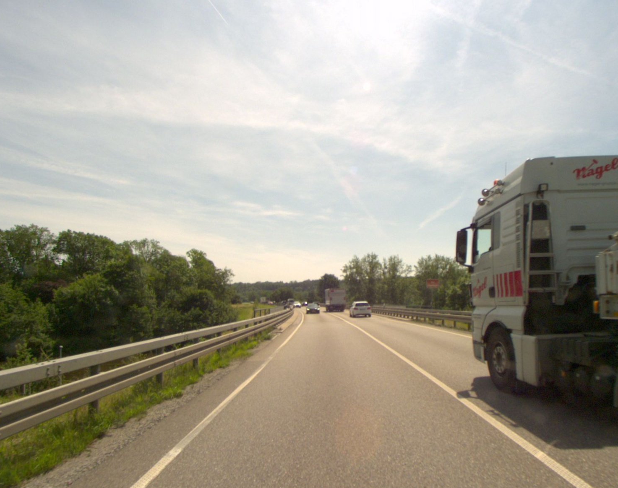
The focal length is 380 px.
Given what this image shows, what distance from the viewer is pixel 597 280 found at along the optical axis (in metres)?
3.67

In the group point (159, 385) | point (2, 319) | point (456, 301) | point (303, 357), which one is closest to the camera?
point (159, 385)

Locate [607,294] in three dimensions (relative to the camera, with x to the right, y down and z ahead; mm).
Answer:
(3090, 520, 3710)

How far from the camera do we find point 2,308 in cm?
7228

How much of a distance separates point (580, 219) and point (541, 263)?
828 mm

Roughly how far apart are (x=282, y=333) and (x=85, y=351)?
240 ft

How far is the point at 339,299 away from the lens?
2344 inches

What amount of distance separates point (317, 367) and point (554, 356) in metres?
6.17

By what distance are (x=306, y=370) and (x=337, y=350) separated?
141 inches

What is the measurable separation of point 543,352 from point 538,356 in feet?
0.35

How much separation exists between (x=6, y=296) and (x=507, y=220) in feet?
300

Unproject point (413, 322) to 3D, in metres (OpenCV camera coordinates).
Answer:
(7.10, 5.31, 24.80)

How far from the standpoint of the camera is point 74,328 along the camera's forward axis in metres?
81.1

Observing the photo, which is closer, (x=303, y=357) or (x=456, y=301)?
(x=303, y=357)

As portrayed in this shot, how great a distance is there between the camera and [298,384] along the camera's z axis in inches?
299

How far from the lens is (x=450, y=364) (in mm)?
8905

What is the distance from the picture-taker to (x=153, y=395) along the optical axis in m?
6.65

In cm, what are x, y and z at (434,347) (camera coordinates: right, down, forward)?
(421, 346, 1212)

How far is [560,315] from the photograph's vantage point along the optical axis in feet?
13.8

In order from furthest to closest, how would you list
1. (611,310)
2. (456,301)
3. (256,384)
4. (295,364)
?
(456,301) → (295,364) → (256,384) → (611,310)

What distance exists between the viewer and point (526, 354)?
4.85 m

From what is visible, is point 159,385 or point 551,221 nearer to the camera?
point 551,221

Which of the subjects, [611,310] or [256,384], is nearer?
[611,310]
